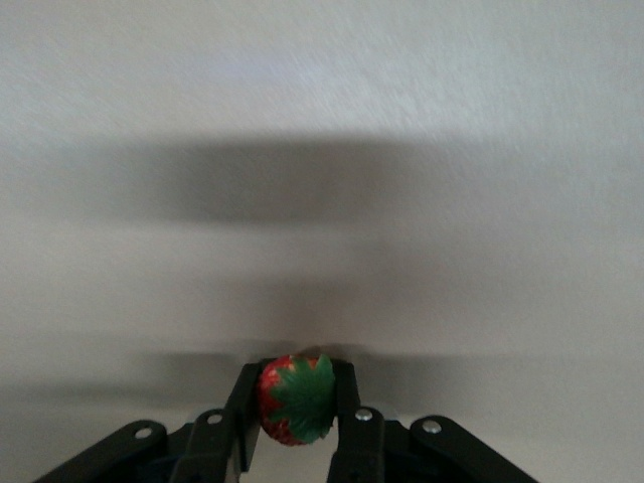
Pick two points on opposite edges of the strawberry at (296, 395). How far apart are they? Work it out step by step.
Physical span ≈ 3.0 cm
Endpoints: (294, 355), (299, 445)
Span in pixels = √((299 - 294)² + (445 - 355)²) = 90 px
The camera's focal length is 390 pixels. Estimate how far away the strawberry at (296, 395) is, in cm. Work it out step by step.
Depth = focal length × physical span / span in pixels = 390 × 3.0 / 90 = 13.0 cm
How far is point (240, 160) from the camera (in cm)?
13.6
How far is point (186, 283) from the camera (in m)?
0.149
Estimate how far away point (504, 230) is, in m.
0.134
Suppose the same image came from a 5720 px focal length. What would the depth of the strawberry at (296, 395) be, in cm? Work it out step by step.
Depth = focal length × physical span / span in pixels = 5720 × 3.0 / 90 = 190.7 cm
